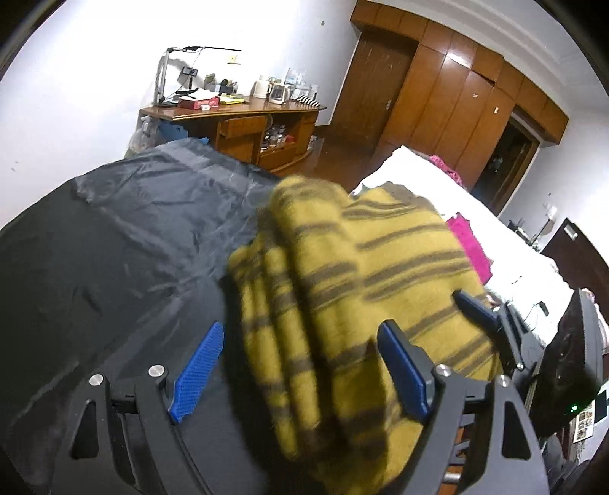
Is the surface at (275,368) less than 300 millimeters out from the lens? yes
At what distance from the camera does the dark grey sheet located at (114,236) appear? 224 millimeters
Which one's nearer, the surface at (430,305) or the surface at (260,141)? the surface at (430,305)
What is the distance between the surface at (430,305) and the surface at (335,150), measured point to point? 3161 millimeters
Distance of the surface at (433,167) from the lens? 1368 millimeters
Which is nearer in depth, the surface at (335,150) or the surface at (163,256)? the surface at (163,256)
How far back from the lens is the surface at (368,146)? 3240 millimeters
